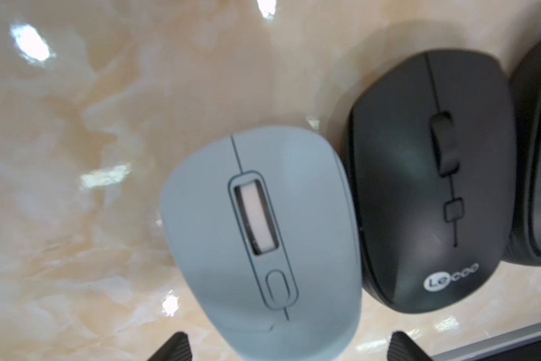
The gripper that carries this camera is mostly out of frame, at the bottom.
Depth estimate for the light blue mouse at (266, 250), please. Answer in a sentence. It's roughly 7.2 cm from the lens.
Q: lateral offset of the light blue mouse at (266, 250) from the end effector's fingertips. Tell me briefly. 0.7 cm to the left.
